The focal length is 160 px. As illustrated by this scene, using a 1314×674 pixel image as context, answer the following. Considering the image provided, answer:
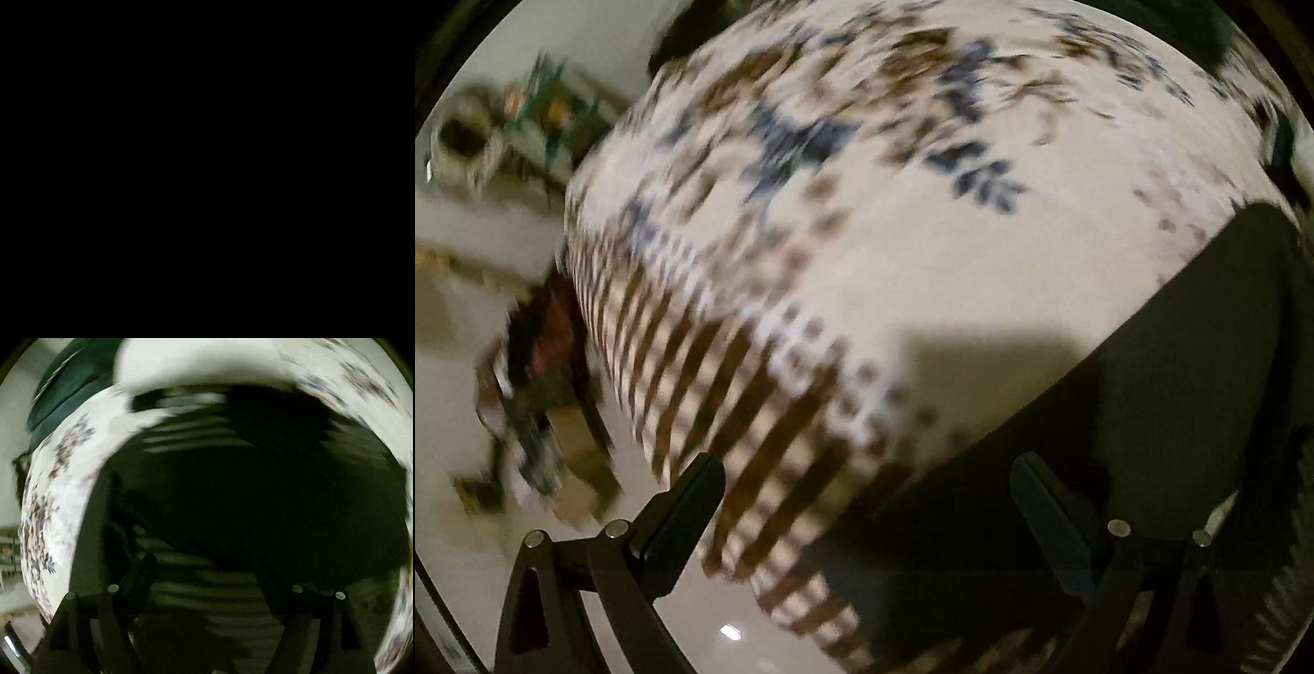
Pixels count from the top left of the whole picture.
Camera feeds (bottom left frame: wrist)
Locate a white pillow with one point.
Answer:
[193, 362]

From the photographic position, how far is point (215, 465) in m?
0.164

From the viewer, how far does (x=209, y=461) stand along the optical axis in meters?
0.167

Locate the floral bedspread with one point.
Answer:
(62,492)

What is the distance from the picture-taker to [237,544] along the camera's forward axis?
14.0 centimetres

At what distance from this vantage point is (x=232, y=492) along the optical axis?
154 mm

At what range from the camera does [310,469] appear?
147 millimetres

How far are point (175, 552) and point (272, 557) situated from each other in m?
0.090

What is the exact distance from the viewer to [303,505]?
0.139 metres

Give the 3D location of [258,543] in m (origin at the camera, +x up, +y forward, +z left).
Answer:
(-0.034, 0.137, -0.047)

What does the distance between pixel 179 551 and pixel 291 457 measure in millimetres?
152

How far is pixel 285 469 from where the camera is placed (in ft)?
0.496

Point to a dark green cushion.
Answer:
(70, 388)

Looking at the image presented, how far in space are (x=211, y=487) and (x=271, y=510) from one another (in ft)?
0.202

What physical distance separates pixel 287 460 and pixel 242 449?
0.166ft

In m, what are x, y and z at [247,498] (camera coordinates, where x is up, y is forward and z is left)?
(0.007, 0.150, -0.039)

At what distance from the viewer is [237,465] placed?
0.526 ft
